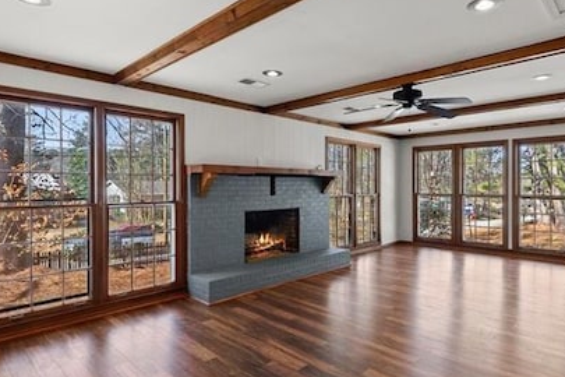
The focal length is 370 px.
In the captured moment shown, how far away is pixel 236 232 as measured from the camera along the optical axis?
526cm

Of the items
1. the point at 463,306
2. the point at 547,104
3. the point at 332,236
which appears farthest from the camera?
the point at 332,236

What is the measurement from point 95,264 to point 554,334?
15.0 ft

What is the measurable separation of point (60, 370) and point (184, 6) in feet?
9.16

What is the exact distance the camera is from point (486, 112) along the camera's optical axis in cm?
547

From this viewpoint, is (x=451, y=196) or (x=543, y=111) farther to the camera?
(x=451, y=196)

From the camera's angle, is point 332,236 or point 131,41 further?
point 332,236

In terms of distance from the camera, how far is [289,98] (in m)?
5.20

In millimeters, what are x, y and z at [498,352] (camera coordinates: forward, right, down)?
(2925, 1778, 1341)

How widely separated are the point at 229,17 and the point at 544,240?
680 centimetres

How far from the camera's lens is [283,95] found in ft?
16.5

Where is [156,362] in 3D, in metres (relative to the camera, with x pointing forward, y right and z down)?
(2.98, -0.97, 1.36)

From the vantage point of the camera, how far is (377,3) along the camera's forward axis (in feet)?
7.88

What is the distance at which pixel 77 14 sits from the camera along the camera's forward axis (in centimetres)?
273

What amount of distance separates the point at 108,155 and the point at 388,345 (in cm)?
348

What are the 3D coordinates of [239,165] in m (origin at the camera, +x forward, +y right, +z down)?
(5.34, -0.59, -0.33)

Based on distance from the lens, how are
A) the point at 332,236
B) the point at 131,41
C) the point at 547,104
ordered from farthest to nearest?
the point at 332,236, the point at 547,104, the point at 131,41

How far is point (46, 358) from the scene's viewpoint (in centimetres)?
312

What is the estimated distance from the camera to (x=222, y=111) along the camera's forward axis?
17.1 feet

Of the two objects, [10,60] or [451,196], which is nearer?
[10,60]

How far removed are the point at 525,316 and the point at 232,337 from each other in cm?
299

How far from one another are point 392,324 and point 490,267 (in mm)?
3281

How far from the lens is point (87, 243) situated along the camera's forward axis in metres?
4.11
